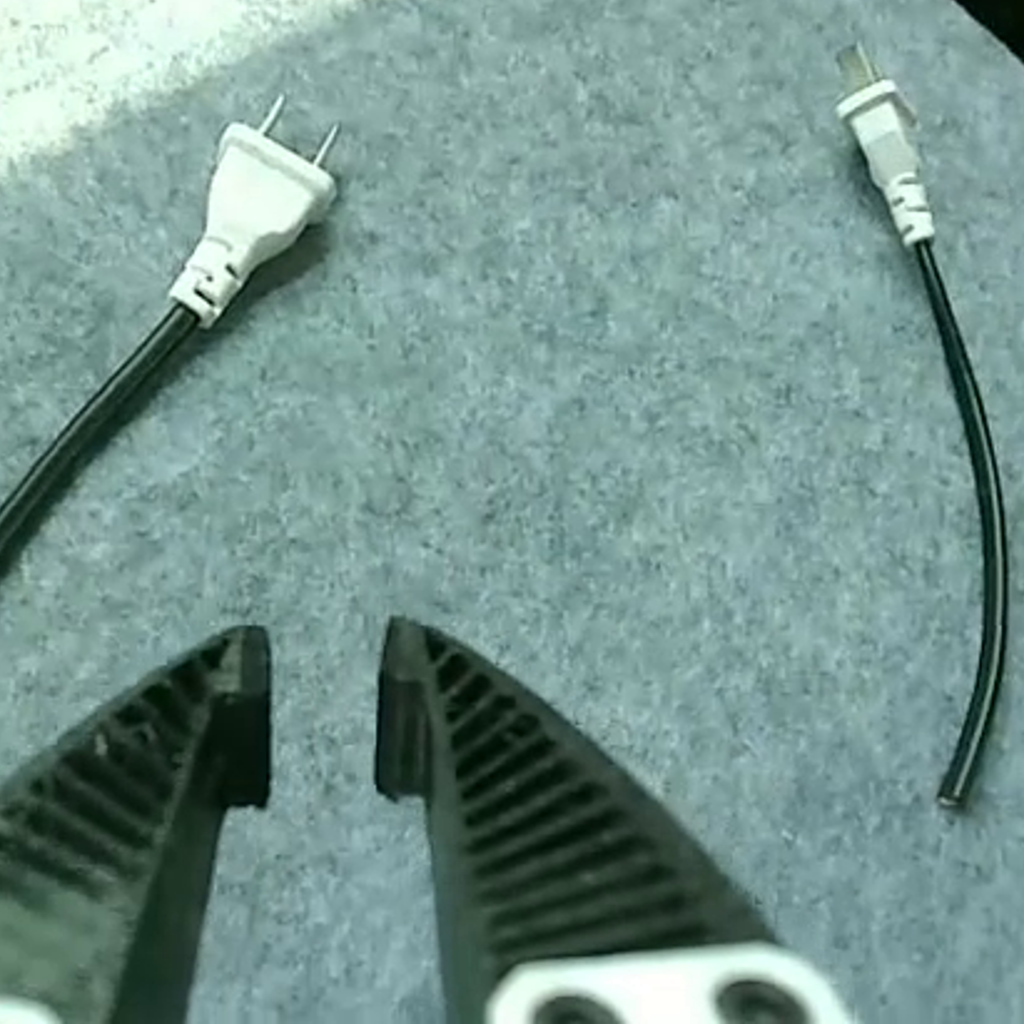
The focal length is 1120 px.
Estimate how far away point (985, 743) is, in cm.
22.8
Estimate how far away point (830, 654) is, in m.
0.232
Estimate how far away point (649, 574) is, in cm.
22.6
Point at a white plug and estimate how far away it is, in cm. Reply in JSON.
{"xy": [267, 190], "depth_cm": 22.3}
